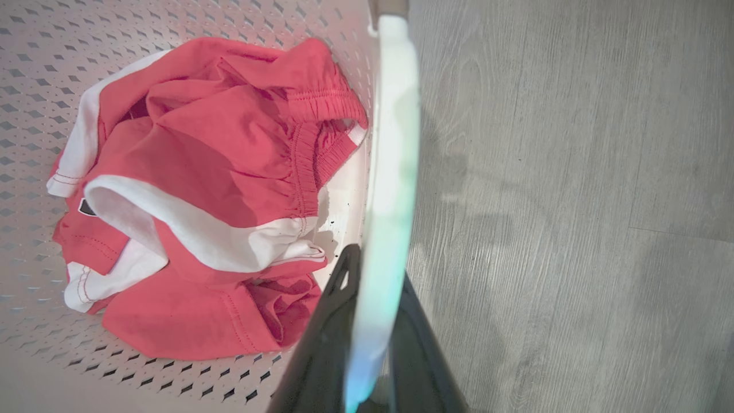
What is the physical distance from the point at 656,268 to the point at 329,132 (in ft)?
1.636

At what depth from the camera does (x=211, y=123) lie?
155 mm

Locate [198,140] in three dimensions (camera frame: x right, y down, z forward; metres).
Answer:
(-0.092, -0.036, 0.155)

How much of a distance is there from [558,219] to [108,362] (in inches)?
19.34

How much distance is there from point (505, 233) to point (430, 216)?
0.110 meters

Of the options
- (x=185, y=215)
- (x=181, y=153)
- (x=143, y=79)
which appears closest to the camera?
(x=185, y=215)

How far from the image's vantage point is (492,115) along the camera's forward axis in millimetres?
410

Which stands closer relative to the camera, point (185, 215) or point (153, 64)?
point (185, 215)

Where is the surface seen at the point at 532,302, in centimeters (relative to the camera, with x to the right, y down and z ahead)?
(24.1, 14.1, 40.1)

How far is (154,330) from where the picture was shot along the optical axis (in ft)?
0.520

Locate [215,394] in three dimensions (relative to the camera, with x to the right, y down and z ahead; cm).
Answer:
(-7.8, 10.0, 14.5)

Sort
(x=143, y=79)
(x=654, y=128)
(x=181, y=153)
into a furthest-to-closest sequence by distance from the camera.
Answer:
(x=654, y=128) → (x=143, y=79) → (x=181, y=153)

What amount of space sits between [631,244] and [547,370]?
21.6 centimetres

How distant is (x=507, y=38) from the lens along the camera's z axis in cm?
40.7

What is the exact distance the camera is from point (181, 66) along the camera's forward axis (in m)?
0.170

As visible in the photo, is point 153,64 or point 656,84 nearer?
point 153,64

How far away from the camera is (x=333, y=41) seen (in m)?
0.159

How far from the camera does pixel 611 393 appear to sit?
1.267 ft

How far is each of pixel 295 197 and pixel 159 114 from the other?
0.093 m

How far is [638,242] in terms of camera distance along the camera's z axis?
15.16 inches

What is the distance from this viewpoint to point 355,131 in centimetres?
18.6

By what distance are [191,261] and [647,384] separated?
59.6 centimetres

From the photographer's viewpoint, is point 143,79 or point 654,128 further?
point 654,128
